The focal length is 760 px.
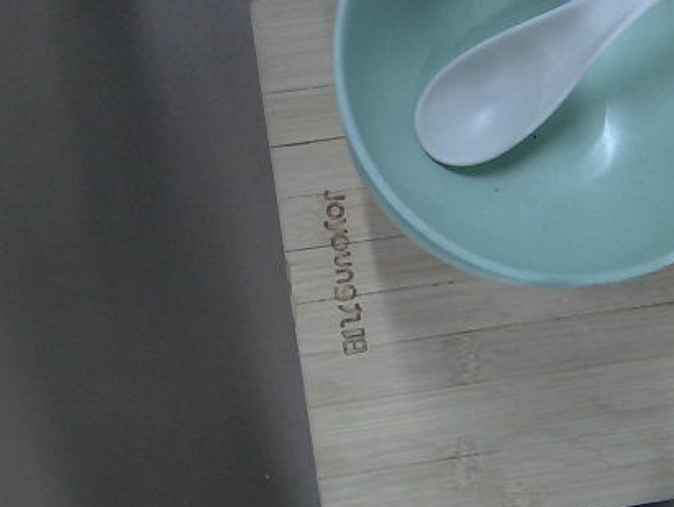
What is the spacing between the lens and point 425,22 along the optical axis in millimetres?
255

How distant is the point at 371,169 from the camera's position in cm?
21.1

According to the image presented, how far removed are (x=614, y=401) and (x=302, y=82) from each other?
190mm

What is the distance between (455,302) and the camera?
1.051 feet

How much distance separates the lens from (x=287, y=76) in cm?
31.9

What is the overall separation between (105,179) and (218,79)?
0.07m

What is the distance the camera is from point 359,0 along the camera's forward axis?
0.22 meters

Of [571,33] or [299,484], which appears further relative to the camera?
[299,484]

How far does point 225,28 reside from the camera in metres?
0.34

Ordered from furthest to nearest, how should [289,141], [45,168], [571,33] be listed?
[45,168] > [289,141] > [571,33]

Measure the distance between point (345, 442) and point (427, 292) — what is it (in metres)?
0.07

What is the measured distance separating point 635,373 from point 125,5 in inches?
10.75

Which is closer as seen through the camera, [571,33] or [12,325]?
[571,33]

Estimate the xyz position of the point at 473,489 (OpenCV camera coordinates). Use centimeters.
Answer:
(5.8, 10.1, 32.5)

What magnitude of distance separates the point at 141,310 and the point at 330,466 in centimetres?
10.7

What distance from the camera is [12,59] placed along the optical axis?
0.34 meters

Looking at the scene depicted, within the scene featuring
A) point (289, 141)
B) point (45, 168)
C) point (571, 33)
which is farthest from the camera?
point (45, 168)

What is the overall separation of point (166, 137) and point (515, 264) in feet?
0.61

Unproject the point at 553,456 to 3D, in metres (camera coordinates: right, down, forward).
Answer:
(0.093, 0.087, 0.323)

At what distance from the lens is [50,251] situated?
0.34 m

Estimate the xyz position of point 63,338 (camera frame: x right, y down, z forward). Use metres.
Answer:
(-0.119, 0.037, 0.344)

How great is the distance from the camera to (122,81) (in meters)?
0.34

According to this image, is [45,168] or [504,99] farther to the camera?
[45,168]
